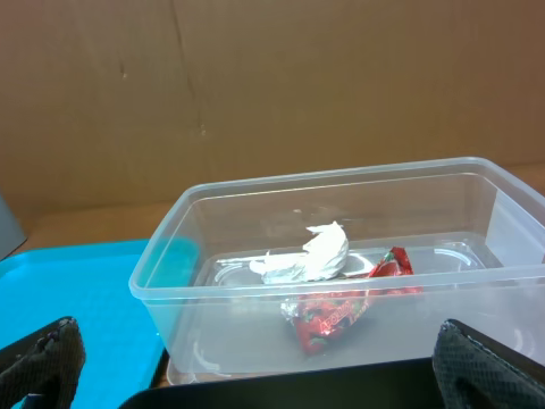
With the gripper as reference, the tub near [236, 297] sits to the left.
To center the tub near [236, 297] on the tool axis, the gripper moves 1.4 cm to the left and 8.8 cm down.
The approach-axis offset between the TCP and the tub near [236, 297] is 12.6 cm.
